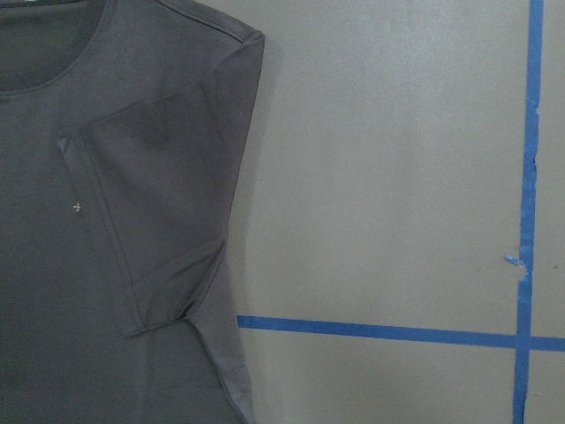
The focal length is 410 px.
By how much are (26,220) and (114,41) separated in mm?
169

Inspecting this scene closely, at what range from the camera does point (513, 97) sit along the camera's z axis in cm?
30.9

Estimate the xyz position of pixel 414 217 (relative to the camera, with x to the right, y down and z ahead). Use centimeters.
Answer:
(10.1, 0.5, 31.4)

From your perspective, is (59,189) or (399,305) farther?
(59,189)

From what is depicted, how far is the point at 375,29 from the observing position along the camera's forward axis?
322 mm

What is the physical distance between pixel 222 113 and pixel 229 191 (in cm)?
6.4

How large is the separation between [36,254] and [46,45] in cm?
18.0

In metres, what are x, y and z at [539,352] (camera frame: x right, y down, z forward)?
(0.190, 0.105, 0.301)

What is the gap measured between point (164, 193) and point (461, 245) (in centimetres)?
23.6

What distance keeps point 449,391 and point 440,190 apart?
15.2 cm

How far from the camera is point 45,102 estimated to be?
349mm

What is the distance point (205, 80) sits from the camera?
0.334 m

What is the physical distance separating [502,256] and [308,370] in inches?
6.73

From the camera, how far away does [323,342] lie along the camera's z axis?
1.043 feet

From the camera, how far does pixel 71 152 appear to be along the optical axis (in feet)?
1.130

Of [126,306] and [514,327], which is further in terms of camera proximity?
[126,306]

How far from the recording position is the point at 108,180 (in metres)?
0.339

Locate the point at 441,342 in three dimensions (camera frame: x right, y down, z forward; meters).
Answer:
(0.120, 0.100, 0.309)

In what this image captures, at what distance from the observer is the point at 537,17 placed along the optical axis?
12.16 inches

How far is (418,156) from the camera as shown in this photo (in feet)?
1.033

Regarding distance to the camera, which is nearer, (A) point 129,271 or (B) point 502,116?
(B) point 502,116
